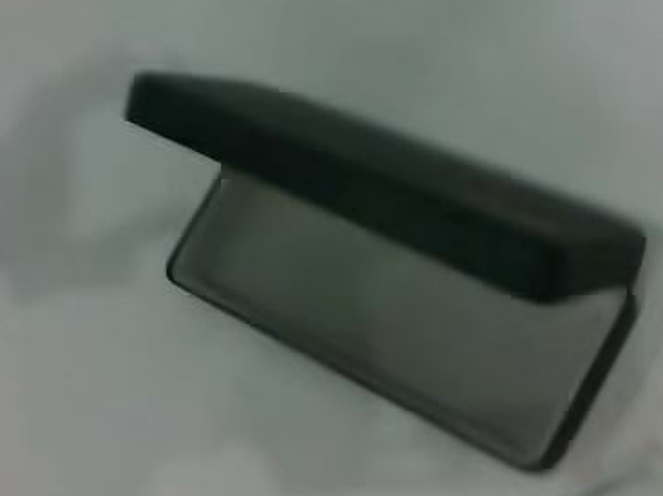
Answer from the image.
pixel (323, 486) z distance from camera: 358mm
nearest pick (pixel (381, 95), pixel (491, 225)): pixel (491, 225)
pixel (479, 341) camera distance: 349mm
pixel (87, 174) observed depth: 454mm
pixel (490, 42) depth (from camera): 385mm
